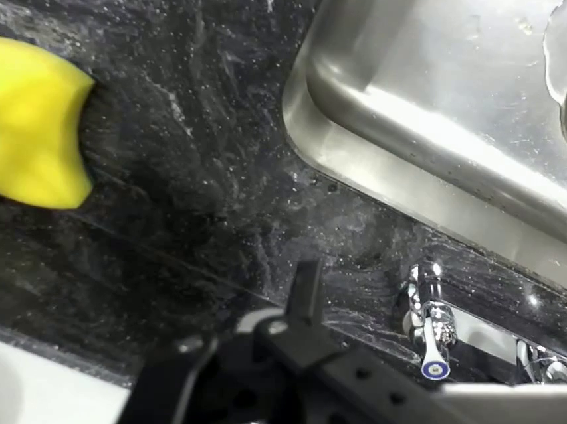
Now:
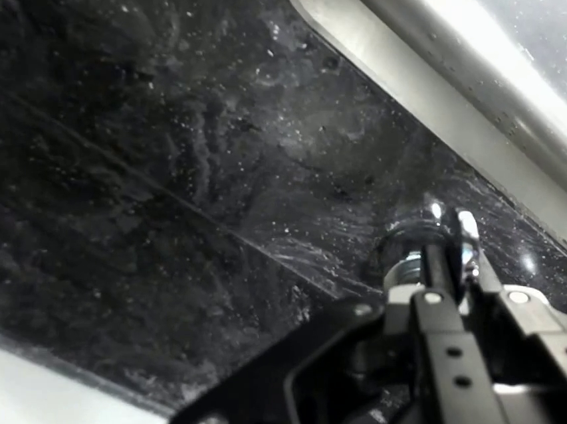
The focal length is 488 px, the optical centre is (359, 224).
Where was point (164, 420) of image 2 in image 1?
out of view
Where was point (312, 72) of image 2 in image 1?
[322, 195]
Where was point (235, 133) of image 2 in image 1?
[282, 242]
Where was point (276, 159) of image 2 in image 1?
[311, 254]
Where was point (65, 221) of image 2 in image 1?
[185, 319]
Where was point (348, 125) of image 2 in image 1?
[353, 222]
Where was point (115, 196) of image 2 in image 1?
[213, 298]
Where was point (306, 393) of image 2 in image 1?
on the gripper
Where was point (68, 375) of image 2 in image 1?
hidden
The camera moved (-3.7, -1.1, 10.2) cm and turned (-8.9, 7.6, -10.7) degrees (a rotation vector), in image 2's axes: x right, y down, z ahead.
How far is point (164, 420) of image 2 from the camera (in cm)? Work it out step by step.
In image 1: out of view, so can't triangulate
Depth ≈ 20.2 cm
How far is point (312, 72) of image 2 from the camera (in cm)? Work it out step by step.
In image 1: (322, 195)
Lens distortion: small
Corrected for the turn = (322, 195) rotated by (8.9, -7.6, 10.7) degrees = (268, 104)
Disparity in x = 268 - 312 = -44 px
Pixels from centre = 268 - 359 = -91 px
Depth = (focal length · move right - pixels from centre · move ahead) / disparity = (488 · (-3.7) - (-91) · 10.2) / (-44) = (-1805.6 - (-928.2)) / (-44) = -877.4 / (-44) = 19.9 cm
